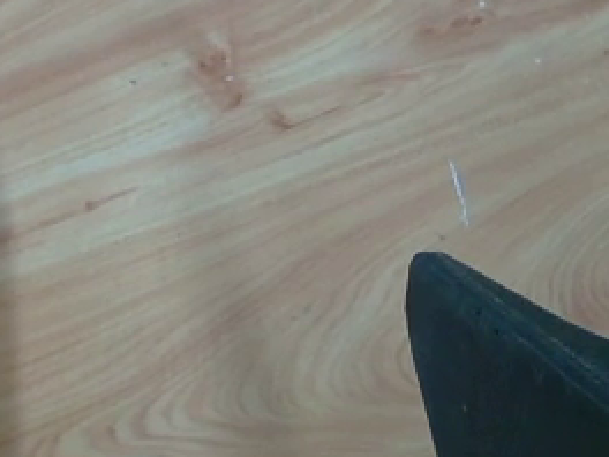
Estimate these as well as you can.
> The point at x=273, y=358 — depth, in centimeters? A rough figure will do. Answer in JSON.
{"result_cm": 30}
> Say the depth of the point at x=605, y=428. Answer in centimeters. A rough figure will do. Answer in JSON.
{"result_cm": 9}
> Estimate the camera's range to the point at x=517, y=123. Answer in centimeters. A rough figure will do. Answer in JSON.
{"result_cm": 31}
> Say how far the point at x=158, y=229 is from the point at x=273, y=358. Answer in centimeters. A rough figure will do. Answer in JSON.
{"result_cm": 6}
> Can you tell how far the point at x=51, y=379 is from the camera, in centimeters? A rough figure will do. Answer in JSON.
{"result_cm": 31}
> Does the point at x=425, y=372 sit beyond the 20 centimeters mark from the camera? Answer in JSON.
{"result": false}
